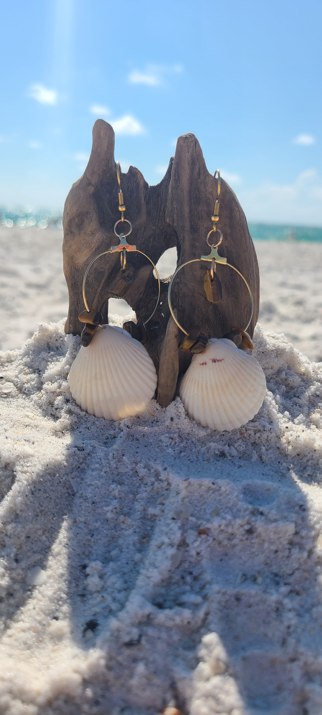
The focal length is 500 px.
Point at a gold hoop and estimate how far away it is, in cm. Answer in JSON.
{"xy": [203, 259], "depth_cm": 18.1}
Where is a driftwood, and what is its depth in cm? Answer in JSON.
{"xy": [153, 237], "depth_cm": 20.9}
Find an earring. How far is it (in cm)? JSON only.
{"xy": [219, 361], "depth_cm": 17.4}
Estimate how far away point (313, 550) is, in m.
0.13
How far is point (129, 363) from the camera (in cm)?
17.9
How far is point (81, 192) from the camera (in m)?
0.20
